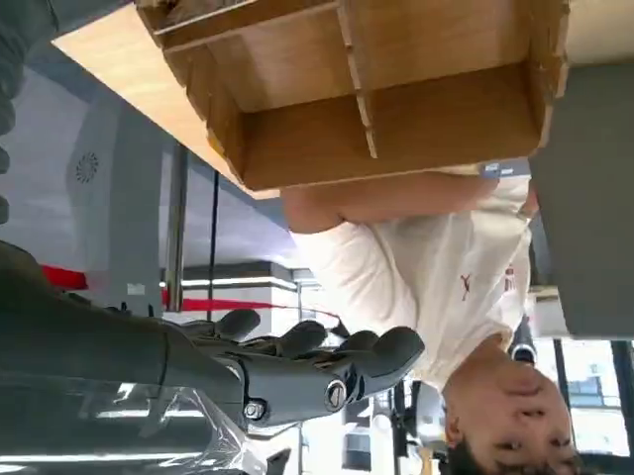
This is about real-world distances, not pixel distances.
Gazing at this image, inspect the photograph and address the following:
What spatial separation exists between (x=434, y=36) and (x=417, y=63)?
0.020 m

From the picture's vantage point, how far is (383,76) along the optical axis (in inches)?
11.20

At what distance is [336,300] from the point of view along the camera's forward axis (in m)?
0.655

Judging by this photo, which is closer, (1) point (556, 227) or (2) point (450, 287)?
(1) point (556, 227)

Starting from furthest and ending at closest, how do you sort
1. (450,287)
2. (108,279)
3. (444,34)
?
1. (108,279)
2. (450,287)
3. (444,34)

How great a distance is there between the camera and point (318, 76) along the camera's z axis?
28.8 cm

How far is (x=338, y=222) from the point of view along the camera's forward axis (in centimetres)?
59.2

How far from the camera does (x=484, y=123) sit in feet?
0.877

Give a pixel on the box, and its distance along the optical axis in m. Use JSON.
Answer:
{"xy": [428, 128], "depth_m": 0.277}

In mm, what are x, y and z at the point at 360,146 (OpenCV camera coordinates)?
(28, -60, 287)

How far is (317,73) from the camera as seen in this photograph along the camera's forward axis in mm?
286

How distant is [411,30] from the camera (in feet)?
0.842

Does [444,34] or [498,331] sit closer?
[444,34]

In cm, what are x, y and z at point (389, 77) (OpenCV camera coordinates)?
(4.8, -10.5, 28.5)

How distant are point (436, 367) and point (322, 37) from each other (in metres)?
0.604

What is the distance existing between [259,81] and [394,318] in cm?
45.3

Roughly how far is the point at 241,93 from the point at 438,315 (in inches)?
20.28

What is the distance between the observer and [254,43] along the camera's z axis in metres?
0.268
